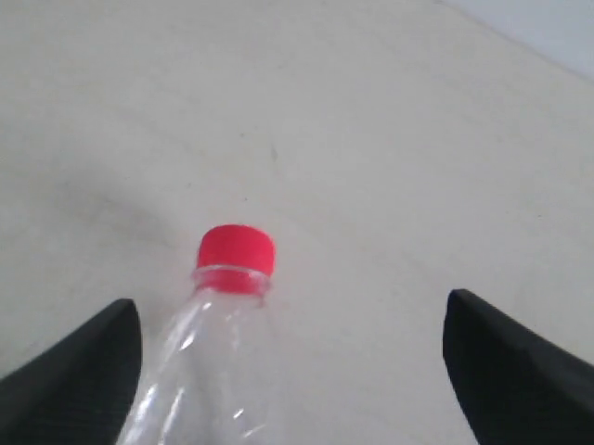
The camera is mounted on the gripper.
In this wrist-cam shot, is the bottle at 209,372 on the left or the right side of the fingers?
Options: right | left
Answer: left
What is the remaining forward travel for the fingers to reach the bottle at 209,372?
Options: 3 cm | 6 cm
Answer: 6 cm
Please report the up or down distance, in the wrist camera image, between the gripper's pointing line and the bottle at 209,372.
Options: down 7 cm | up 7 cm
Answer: down 7 cm
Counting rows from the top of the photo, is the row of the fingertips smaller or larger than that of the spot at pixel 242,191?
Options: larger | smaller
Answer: larger
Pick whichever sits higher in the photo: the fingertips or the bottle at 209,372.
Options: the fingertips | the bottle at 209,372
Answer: the fingertips
